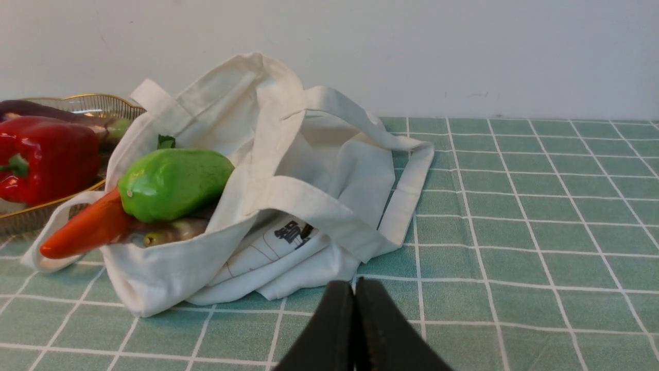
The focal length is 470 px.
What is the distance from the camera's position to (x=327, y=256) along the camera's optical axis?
0.340m

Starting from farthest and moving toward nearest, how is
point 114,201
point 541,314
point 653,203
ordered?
point 653,203
point 114,201
point 541,314

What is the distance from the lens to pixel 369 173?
0.447 m

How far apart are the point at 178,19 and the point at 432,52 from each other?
0.990ft

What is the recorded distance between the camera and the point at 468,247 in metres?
0.389

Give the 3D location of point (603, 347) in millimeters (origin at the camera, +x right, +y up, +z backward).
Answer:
(54, -31, -91)

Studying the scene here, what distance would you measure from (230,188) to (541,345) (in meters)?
0.256

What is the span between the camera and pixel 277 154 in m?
0.339

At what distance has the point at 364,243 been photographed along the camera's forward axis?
341mm

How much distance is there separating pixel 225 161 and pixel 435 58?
1.021ft

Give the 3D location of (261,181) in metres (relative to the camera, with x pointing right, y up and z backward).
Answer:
(-0.046, 0.007, -0.321)

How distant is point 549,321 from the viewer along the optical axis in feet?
0.364

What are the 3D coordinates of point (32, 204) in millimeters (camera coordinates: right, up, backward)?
(-259, -12, -409)

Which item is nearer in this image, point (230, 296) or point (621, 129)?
point (230, 296)

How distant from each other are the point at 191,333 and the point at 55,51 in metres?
0.446

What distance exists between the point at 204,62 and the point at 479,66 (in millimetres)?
337

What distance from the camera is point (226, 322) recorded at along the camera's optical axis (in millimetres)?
324

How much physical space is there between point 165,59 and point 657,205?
0.560 metres

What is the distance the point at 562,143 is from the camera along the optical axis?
1.778 feet

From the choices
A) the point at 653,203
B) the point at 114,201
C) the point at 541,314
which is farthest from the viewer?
the point at 653,203

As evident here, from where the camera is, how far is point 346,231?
320 millimetres

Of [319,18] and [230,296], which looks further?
[319,18]
